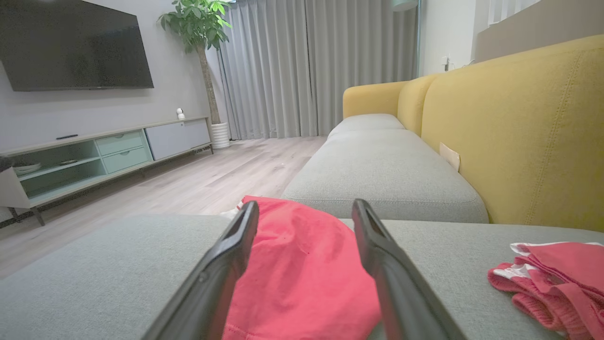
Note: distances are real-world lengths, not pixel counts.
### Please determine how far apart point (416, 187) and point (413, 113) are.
about 3.7 ft

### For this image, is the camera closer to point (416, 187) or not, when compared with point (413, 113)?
yes

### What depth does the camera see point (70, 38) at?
about 5.8 ft

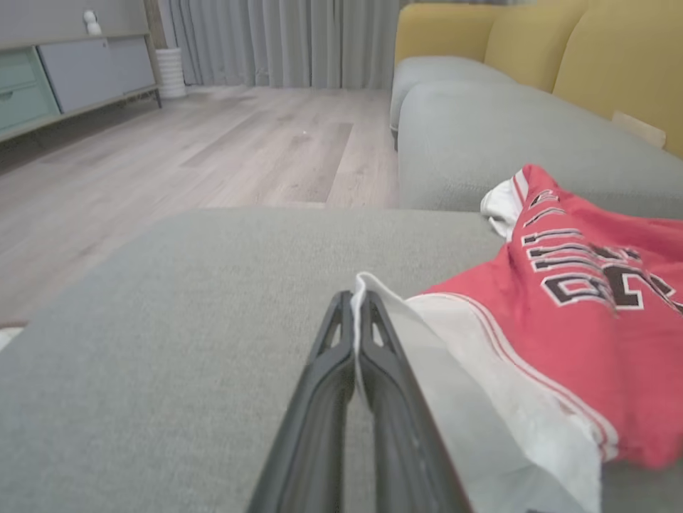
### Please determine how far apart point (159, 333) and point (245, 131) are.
about 6.8 ft

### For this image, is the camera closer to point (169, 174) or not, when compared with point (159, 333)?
no

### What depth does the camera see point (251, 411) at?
about 0.6 ft

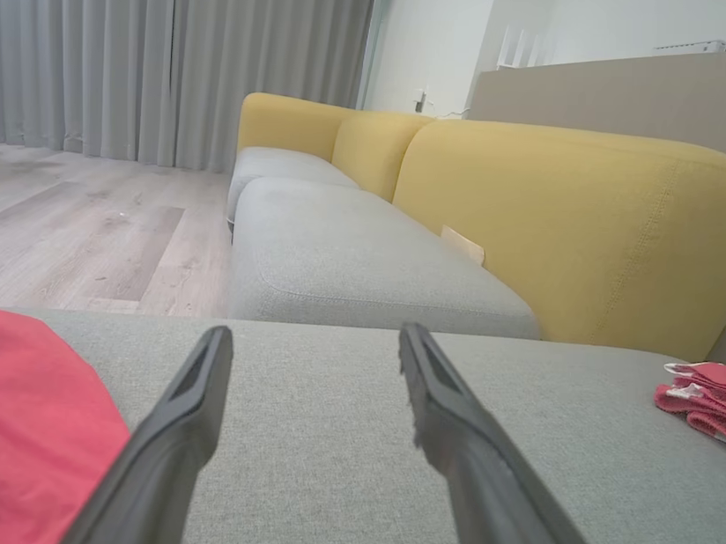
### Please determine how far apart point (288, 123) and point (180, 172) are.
about 3.6 ft

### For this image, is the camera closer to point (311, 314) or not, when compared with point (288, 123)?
yes

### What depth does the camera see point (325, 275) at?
about 2.4 ft

